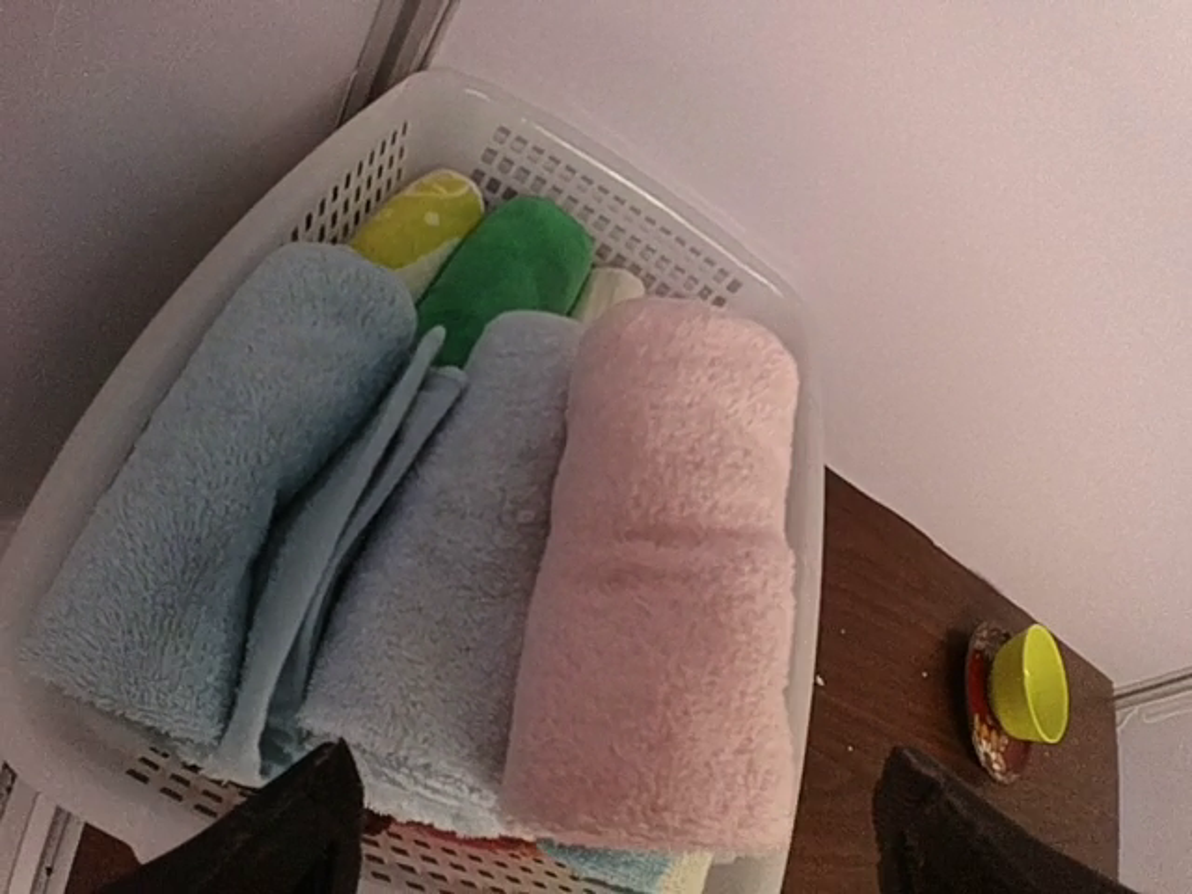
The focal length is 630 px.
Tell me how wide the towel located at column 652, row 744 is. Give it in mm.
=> ~61 millimeters
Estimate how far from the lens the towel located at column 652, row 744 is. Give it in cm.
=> ~11.7 centimeters
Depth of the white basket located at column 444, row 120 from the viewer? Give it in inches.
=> ~11.0 inches
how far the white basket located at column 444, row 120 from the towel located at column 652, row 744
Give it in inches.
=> ~11.7 inches
